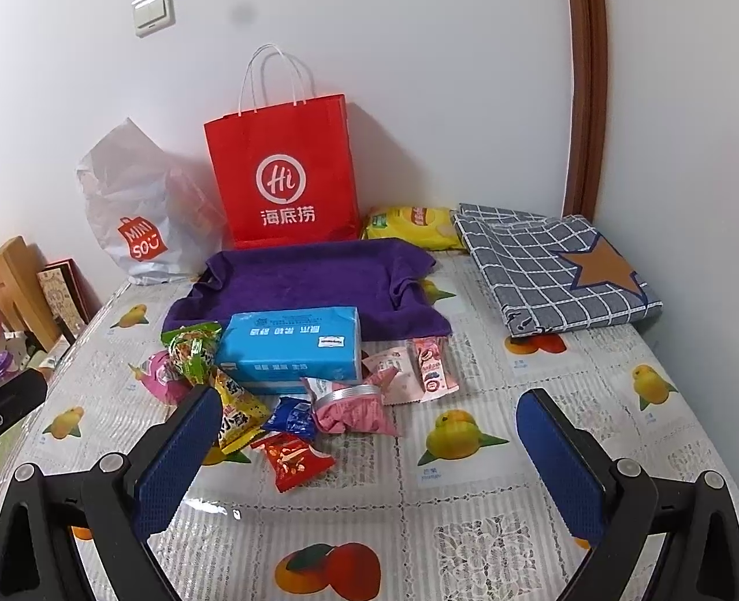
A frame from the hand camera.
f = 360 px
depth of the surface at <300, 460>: 11.1 inches
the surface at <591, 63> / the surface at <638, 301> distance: 17.4 inches
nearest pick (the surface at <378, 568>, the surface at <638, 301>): the surface at <378, 568>
